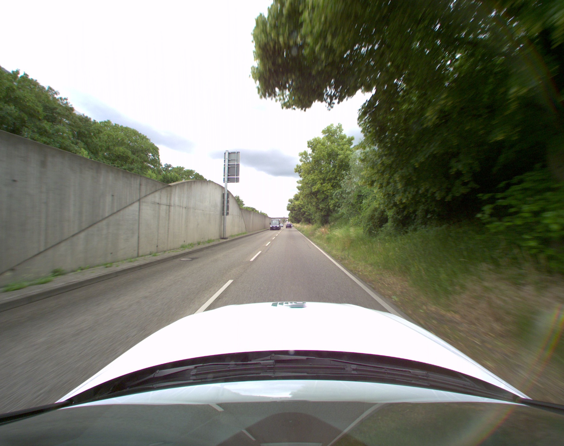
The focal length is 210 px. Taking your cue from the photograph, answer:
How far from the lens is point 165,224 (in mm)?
10360

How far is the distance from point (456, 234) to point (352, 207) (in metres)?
11.2

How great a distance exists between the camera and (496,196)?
3.74 metres

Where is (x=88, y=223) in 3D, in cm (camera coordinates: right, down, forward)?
(-598, 5, 638)

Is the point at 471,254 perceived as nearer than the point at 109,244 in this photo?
Yes

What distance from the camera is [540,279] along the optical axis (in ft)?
10.4

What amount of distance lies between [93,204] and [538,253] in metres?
10.6

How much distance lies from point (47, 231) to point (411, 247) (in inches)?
380

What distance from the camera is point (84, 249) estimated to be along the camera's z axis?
628 centimetres

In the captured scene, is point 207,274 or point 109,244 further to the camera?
point 109,244

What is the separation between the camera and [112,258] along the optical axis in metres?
7.30

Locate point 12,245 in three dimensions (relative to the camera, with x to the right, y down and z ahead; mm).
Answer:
(-6016, 525, 4645)

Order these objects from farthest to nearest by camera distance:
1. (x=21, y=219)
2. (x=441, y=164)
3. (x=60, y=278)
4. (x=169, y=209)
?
(x=169, y=209)
(x=441, y=164)
(x=60, y=278)
(x=21, y=219)

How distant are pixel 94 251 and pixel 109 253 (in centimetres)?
59

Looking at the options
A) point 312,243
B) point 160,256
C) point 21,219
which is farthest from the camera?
point 312,243

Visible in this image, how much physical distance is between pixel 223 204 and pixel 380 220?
13657 millimetres

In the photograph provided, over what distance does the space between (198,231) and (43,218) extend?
8992 mm

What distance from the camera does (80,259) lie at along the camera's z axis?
614cm

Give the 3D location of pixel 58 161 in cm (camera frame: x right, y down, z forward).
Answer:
(-595, -155, 552)

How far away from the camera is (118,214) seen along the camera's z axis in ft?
24.7

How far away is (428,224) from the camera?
25.6ft

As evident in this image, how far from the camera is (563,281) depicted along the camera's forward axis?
2.93 metres

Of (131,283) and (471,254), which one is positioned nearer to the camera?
(471,254)
